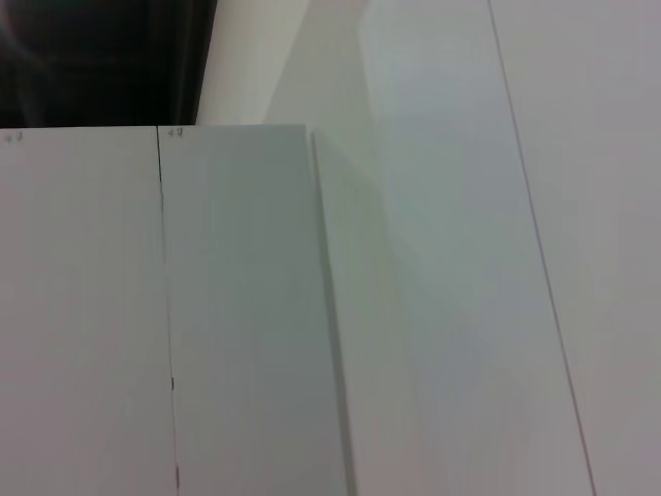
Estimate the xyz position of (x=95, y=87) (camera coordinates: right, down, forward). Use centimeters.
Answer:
(-174.1, -117.2, 453.9)

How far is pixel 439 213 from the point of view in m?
0.916

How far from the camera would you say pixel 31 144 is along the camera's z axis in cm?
141.8

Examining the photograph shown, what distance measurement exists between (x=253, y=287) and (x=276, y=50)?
73.8 centimetres

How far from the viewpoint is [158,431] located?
1314mm

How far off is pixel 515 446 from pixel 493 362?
10.5cm

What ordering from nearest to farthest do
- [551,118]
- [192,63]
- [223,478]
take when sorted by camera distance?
[551,118], [223,478], [192,63]

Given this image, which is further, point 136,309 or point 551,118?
point 136,309

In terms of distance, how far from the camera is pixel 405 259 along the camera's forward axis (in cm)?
104.3

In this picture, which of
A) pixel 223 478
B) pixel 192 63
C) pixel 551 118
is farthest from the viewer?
pixel 192 63

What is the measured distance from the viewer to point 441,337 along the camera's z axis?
0.934 metres

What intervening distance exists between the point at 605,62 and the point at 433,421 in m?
0.603

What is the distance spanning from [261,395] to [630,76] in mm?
1035

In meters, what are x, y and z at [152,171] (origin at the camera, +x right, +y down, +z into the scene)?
(-0.430, -0.183, 1.456)

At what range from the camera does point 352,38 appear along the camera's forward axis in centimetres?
120.8

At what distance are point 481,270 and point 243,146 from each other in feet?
2.811

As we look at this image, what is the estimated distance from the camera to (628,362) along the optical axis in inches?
23.07

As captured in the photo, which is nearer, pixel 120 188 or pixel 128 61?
pixel 120 188

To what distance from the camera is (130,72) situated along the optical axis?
4433 mm

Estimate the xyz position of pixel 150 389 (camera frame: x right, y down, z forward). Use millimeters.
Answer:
(-396, 294, 1331)

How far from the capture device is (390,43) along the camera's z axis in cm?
103.9

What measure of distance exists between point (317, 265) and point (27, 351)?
0.642 m

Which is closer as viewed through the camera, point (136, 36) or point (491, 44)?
point (491, 44)
